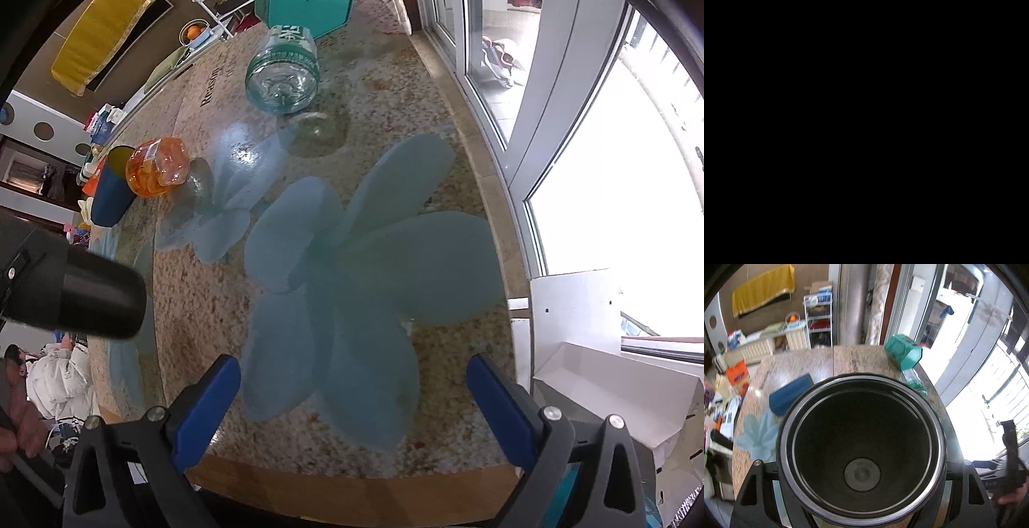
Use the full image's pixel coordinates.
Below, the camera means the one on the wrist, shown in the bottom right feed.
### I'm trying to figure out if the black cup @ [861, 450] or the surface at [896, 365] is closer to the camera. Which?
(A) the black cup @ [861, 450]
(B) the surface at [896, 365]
A

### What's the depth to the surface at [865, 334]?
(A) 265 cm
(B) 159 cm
B

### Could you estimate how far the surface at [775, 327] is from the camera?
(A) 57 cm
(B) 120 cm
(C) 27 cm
B

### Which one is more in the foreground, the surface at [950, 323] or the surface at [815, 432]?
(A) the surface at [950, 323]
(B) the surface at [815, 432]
B

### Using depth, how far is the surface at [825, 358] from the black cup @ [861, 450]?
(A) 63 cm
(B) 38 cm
B

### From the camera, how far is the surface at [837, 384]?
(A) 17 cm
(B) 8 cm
B

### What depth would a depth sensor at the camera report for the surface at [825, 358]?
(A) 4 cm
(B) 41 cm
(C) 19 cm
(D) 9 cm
B

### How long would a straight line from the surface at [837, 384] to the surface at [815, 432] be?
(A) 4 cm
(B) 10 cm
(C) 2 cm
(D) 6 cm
A

